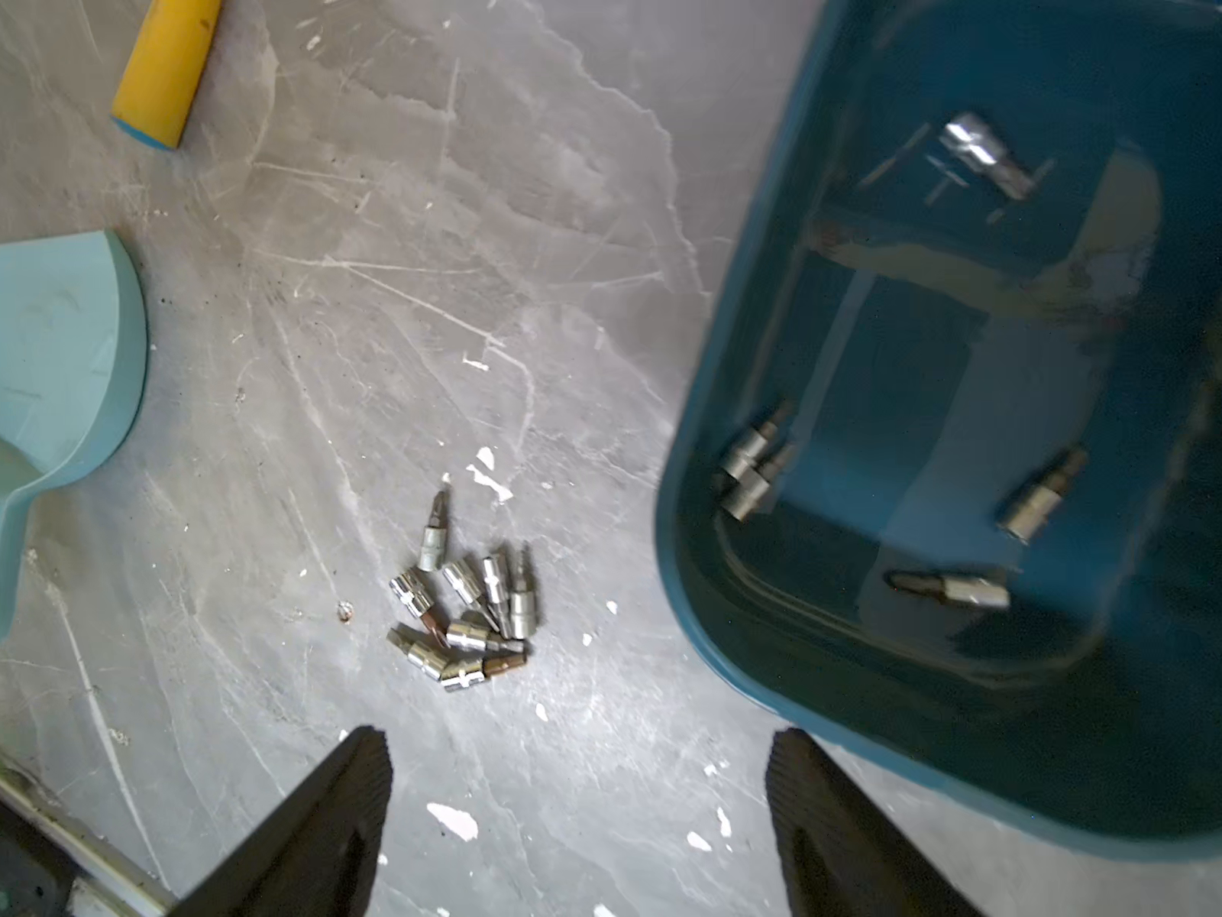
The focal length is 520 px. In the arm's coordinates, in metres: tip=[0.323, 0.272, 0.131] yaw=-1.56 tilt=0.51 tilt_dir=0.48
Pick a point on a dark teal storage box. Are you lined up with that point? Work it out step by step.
Dark teal storage box: pixel (968, 329)
Spot straight below the gripper: (642, 582)
Gap right in the picture: about 0.115 m
Gap up in the picture: about 0.093 m
Picture right, in the arm's axes = (cos(yaw), sin(yaw)) = (cos(-1.56), sin(-1.56)) = (0.011, -1.000)
Picture up, in the arm's axes = (-sin(yaw), cos(yaw)) = (1.000, 0.011)
Move = gap right * picture right + gap up * picture up = 0.115 * (0.011, -1.000) + 0.093 * (1.000, 0.011) = (0.094, -0.114) m
New position = tip + move = (0.323, 0.272) + (0.094, -0.114) = (0.417, 0.158) m
Distance to move = sqrt(0.094^2 + (-0.114)^2) = 0.148 m
Lined up (within 0.02 m)? 0.148 >= 0.02, so no
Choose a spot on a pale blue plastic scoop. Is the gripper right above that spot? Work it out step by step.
Pale blue plastic scoop: pixel (31, 326)
Spot straight below the gripper: (642, 582)
Gap right in the picture: about -0.347 m
Gap up in the picture: about 0.116 m
Picture right, in the arm's axes = (cos(yaw), sin(yaw)) = (cos(-1.56), sin(-1.56)) = (0.011, -1.000)
Picture up, in the arm's axes = (-sin(yaw), cos(yaw)) = (1.000, 0.011)
Move = gap right * picture right + gap up * picture up = -0.347 * (0.011, -1.000) + 0.116 * (1.000, 0.011) = (0.112, 0.348) m
New position = tip + move = (0.323, 0.272) + (0.112, 0.348) = (0.435, 0.620) m
Distance to move = sqrt(0.112^2 + 0.348^2) = 0.366 m
Lined up (within 0.02 m)? 0.366 >= 0.02, so no
